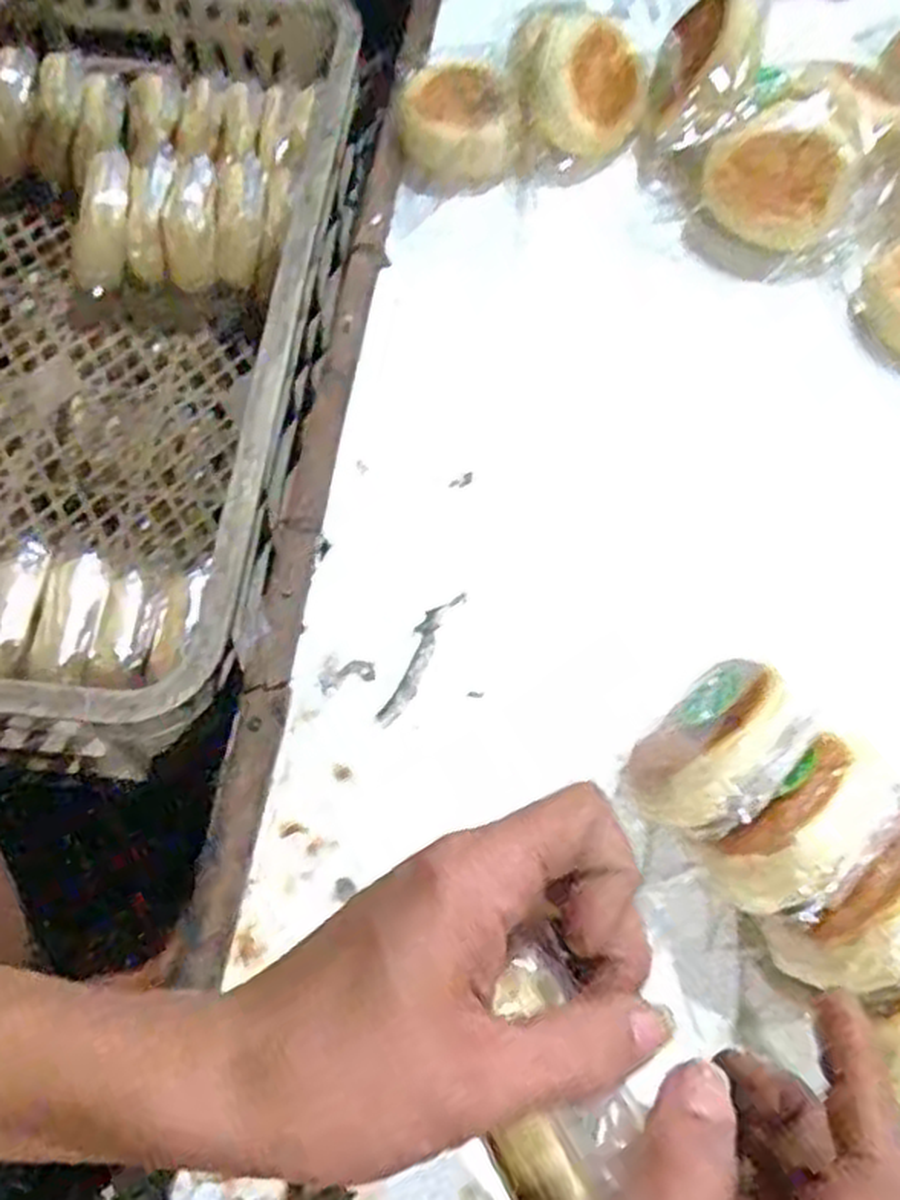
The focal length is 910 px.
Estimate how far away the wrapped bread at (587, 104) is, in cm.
61.2
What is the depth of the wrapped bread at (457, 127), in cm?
61.2
